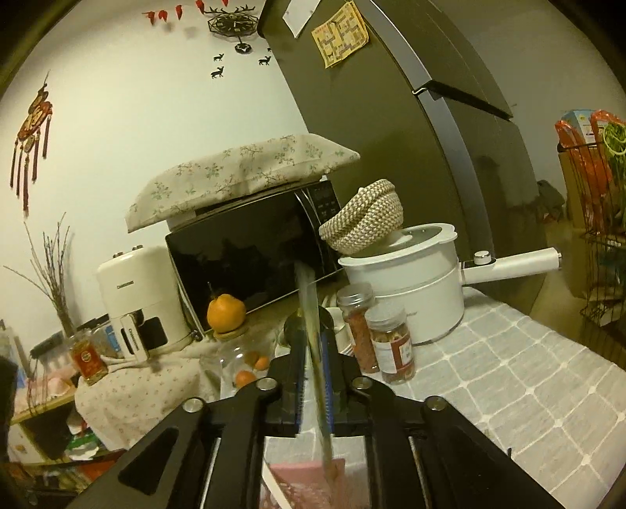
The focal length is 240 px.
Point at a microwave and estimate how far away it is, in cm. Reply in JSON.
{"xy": [240, 248], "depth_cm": 53.3}
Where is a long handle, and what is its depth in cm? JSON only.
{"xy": [129, 325], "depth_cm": 42.8}
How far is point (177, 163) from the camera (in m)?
0.736
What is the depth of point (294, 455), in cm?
25.2
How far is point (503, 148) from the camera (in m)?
0.545
